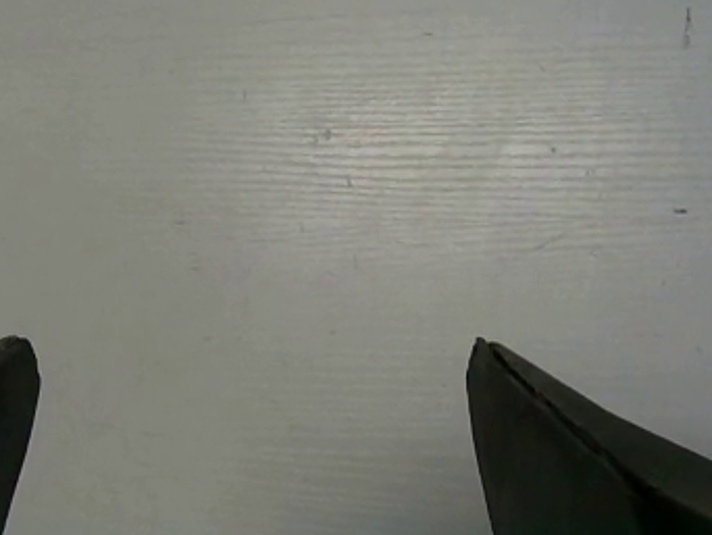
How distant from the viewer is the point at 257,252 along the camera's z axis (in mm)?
347

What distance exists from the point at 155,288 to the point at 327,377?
3.45 inches

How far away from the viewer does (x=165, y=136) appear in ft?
1.175

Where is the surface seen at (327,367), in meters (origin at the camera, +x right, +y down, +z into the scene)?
(-0.012, 0.041, 0.340)

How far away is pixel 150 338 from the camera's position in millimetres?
358

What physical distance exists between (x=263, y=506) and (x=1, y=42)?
0.250 meters

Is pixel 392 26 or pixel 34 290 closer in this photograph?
pixel 392 26

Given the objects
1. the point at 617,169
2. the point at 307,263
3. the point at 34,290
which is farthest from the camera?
the point at 34,290

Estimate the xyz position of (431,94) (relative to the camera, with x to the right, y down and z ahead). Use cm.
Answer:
(3.0, -7.0, 33.3)

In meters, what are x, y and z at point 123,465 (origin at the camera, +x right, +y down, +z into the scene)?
(-0.105, 0.089, 0.360)

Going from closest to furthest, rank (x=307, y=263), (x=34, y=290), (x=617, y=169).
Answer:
(x=617, y=169) → (x=307, y=263) → (x=34, y=290)

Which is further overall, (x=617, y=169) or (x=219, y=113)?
(x=219, y=113)

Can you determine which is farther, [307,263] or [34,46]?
[34,46]

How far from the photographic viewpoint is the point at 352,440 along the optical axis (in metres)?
0.337

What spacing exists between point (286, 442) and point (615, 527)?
0.873ft

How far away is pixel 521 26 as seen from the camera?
1.067 ft

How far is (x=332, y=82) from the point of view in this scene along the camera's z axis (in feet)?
1.121

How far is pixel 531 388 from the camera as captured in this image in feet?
0.391

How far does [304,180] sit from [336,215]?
0.020 m

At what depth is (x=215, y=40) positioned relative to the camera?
354 millimetres

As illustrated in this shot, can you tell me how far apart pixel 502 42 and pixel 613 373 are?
13.5 centimetres

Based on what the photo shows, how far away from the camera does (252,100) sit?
0.349 meters

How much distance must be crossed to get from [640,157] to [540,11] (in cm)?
6.8
